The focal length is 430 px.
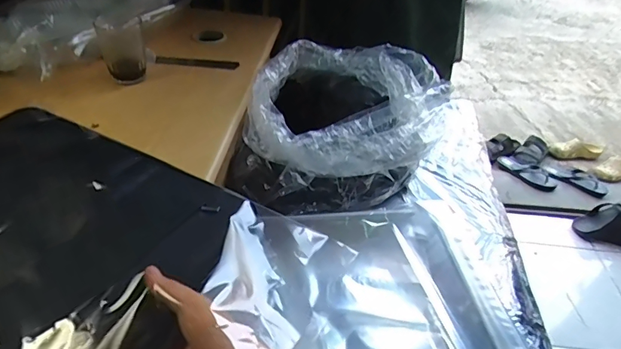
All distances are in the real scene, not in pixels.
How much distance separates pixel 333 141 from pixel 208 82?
255 millimetres

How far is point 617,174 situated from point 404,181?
1634 mm

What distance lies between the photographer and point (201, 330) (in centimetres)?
32.5

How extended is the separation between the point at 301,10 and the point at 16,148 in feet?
2.940

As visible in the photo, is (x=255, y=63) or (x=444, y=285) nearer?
(x=444, y=285)

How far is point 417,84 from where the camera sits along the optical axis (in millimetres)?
794

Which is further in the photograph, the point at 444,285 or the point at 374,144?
the point at 374,144

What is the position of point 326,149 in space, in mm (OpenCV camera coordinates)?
(25, -38, 663)

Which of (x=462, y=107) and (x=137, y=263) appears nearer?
(x=137, y=263)

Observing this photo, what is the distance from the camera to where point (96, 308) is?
0.338m

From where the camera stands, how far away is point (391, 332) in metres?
0.558

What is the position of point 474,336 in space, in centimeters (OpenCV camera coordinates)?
(21.0, 20.7, 55.5)

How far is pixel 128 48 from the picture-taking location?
68.0cm

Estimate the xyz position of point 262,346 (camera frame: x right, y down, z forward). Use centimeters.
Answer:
(-3.6, 12.9, 32.6)

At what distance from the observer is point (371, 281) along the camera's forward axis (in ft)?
2.008

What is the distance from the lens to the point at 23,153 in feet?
1.679

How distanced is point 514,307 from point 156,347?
1.598 ft

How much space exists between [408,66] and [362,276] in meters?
0.421

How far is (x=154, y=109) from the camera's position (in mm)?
676

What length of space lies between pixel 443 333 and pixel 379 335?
0.080 meters

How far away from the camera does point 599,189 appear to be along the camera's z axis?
1.795 m

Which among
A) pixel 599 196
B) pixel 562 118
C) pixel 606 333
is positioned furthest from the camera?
pixel 562 118

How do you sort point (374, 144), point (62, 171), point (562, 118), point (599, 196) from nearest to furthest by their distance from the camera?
1. point (62, 171)
2. point (374, 144)
3. point (599, 196)
4. point (562, 118)
